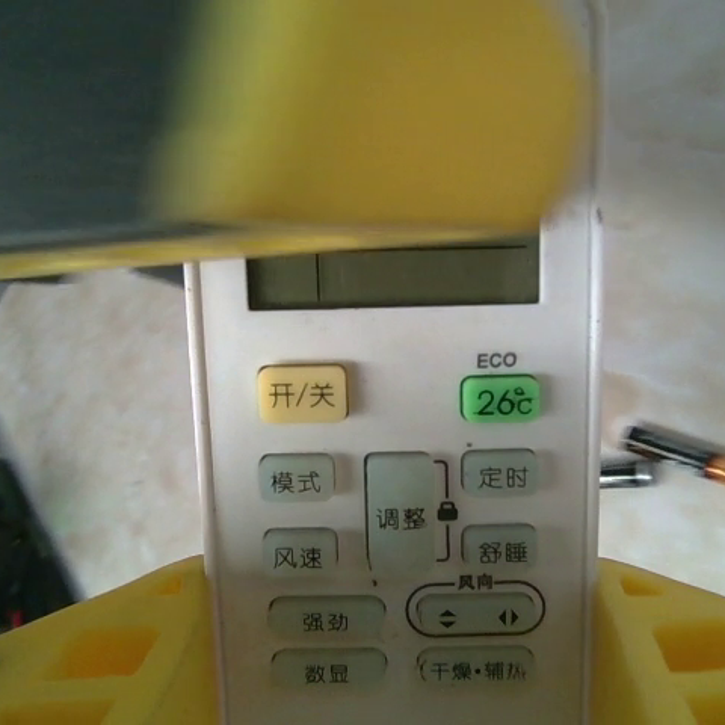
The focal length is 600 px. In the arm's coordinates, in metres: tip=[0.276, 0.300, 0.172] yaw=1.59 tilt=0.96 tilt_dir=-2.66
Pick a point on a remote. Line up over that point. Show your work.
Remote: pixel (397, 455)
Spot straight below the gripper: (386, 593)
Gap right in the image ≈ 0.015 m
Gap up in the image ≈ 0.016 m
Image right, in the arm's axes = (cos(yaw), sin(yaw)) = (cos(1.59), sin(1.59)) = (-0.019, 1.000)
Image up, in the arm's axes = (-sin(yaw), cos(yaw)) = (-1.000, -0.019)
Move = gap right · image right + gap up · image up = 0.015 · (-0.019, 1.000) + 0.016 · (-1.000, -0.019) = (-0.016, 0.015) m
Goal = tip + move = (0.276, 0.300) + (-0.016, 0.015) = (0.260, 0.315) m
Length of the move = √((-0.016)² + 0.015²) = 0.022 m
Already lined up (within 0.02 m)? 0.022 ≥ 0.02, so no
